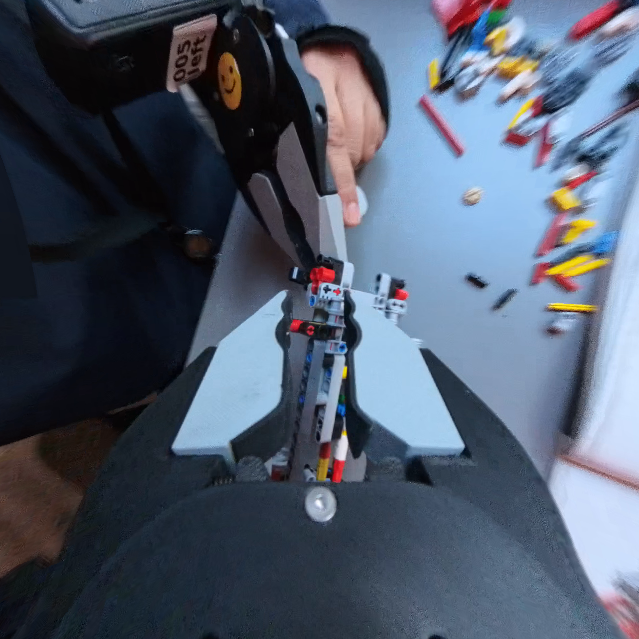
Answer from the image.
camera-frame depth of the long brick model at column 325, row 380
16 cm
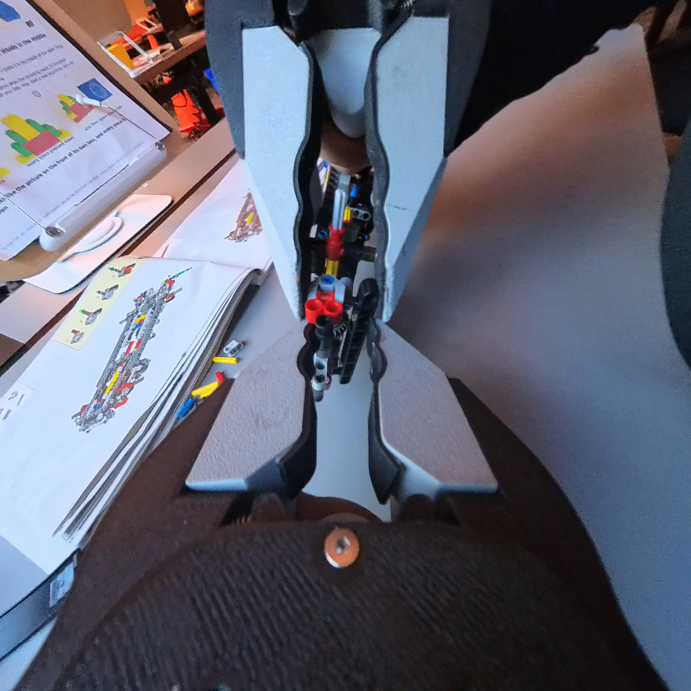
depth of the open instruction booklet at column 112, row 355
27 cm
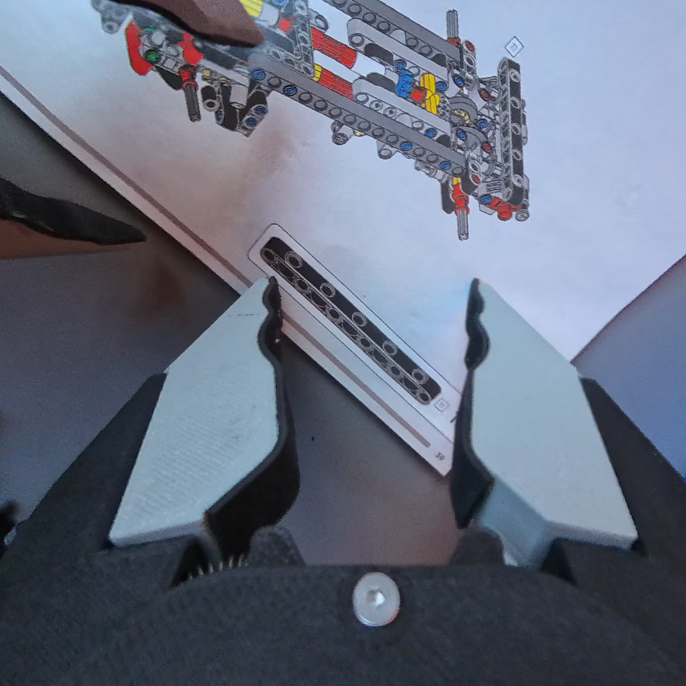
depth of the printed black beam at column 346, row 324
16 cm
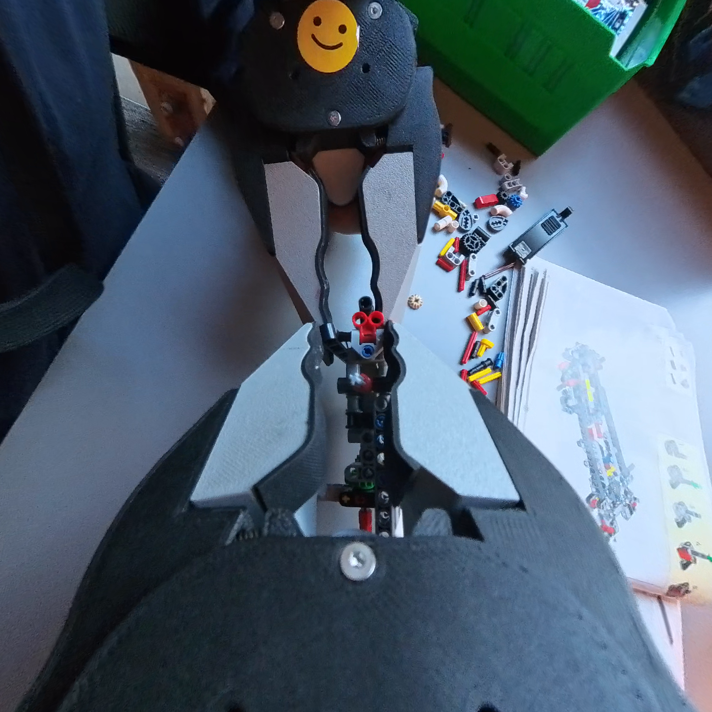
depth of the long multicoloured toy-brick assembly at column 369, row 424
15 cm
